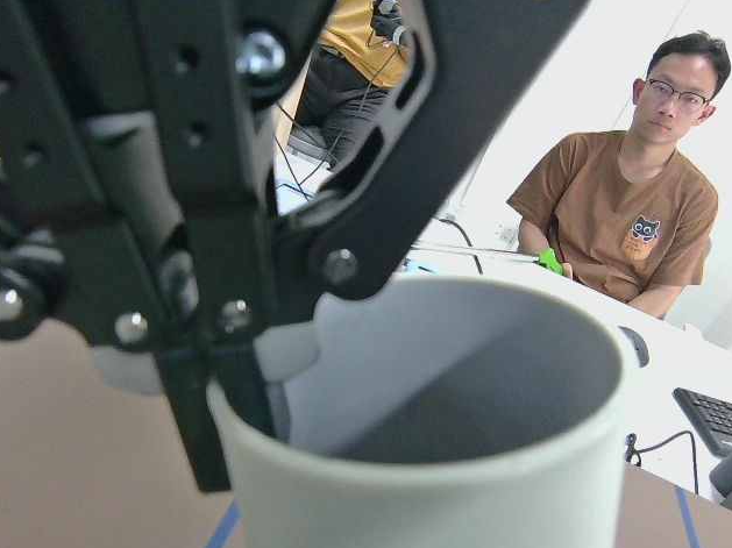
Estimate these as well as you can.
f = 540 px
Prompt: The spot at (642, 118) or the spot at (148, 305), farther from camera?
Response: The spot at (642, 118).

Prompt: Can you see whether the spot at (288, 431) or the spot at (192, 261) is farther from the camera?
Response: The spot at (288, 431).

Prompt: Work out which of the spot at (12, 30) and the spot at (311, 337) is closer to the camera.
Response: The spot at (12, 30).

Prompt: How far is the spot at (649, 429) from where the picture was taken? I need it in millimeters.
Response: Approximately 844mm.

